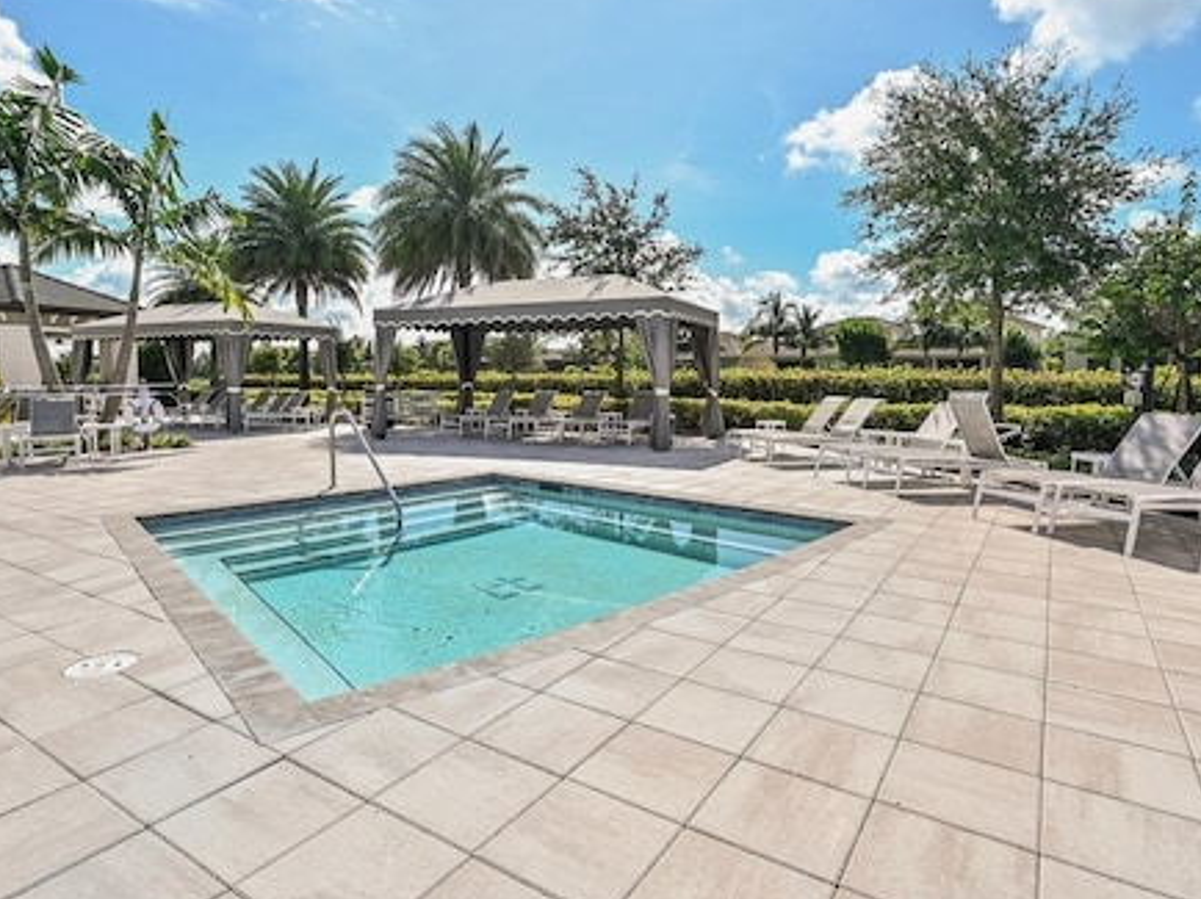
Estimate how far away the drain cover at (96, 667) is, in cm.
333.4
